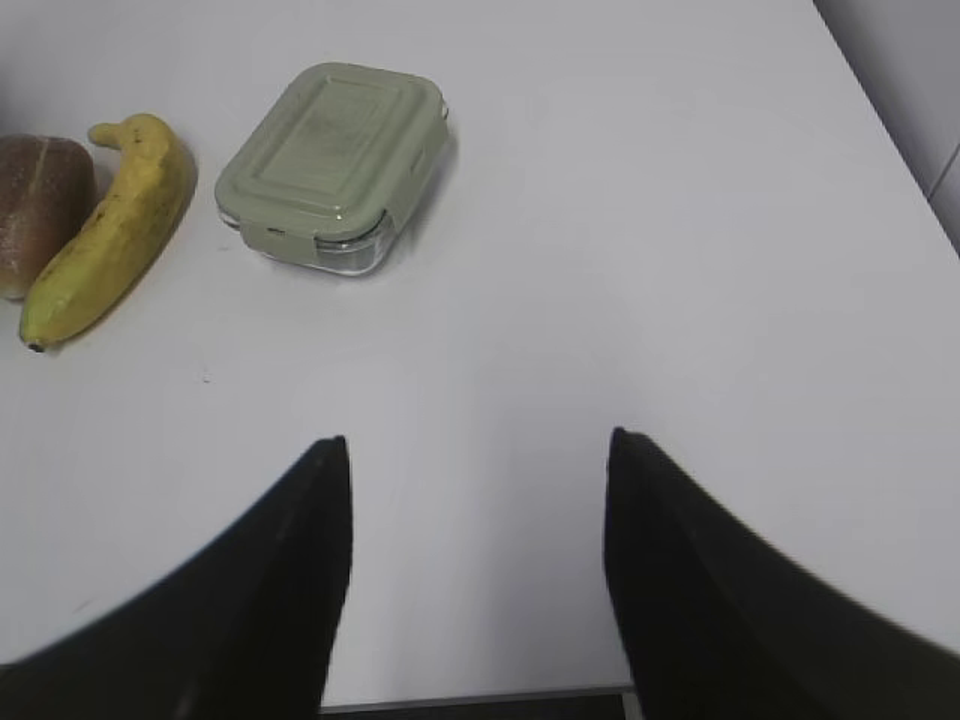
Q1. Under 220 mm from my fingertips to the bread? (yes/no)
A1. no

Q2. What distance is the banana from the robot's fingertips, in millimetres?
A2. roughly 385 mm

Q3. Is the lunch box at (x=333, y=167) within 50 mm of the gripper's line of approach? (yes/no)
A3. no

